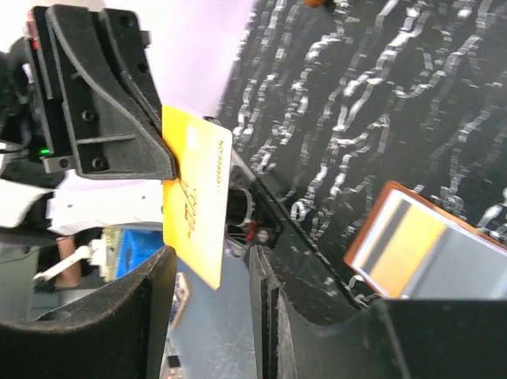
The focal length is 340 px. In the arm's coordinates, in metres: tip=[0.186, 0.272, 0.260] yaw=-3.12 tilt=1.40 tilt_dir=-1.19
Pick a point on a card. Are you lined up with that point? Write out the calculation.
Card: pixel (200, 144)
Spot straight below the gripper: (489, 275)
Error right in the image ≈ 0.004 m
Error up in the image ≈ 0.049 m
Image right, in the arm's axes = (cos(yaw), sin(yaw)) = (cos(-3.12), sin(-3.12)) = (-1.000, -0.022)
Image up, in the arm's axes = (-sin(yaw), cos(yaw)) = (0.022, -1.000)
Move = error right × image right + error up × image up = 0.004 × (-1.000, -0.022) + 0.049 × (0.022, -1.000) = (-0.003, -0.049) m
New position = tip + move = (0.186, 0.272) + (-0.003, -0.049) = (0.183, 0.223) m
Length of the move = √((-0.003)² + (-0.049)²) = 0.049 m
Lined up (within 0.02 m)? 0.049 ≥ 0.02, so no
